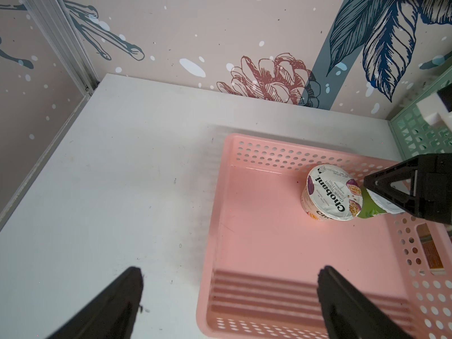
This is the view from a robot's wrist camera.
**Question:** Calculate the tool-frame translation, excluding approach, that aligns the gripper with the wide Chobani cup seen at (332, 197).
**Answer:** Aligning the claw with the wide Chobani cup seen at (332, 197) in the gripper's frame takes 16.6 cm right and 9.5 cm down.

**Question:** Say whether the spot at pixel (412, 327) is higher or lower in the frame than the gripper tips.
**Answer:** The spot at pixel (412, 327) is lower in the frame.

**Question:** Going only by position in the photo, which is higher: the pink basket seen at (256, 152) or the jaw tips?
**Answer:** In the photo, the pink basket seen at (256, 152) appears higher than the jaw tips.

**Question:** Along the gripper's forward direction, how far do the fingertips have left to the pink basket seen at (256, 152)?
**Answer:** Measured along the approach axis, the fingertips are short of the pink basket seen at (256, 152) by 25.6 cm.

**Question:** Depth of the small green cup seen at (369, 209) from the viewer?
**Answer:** Seen from the camera, the small green cup seen at (369, 209) lies at a depth of 31.5 cm.

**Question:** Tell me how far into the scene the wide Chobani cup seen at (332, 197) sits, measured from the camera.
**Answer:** In camera coordinates, the wide Chobani cup seen at (332, 197) has a depth of 31.0 cm.

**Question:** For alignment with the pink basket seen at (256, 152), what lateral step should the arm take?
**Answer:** To line the gripper up with the pink basket seen at (256, 152), it needs to move 4.7 cm right.

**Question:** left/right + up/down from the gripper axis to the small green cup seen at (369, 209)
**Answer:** The sideways and vertical offset from the gripper's axis to the small green cup seen at (369, 209) is 22.9 cm right and 11.4 cm down.

